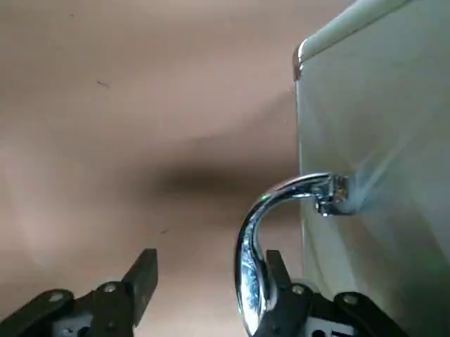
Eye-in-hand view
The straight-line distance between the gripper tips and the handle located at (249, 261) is 3 cm.
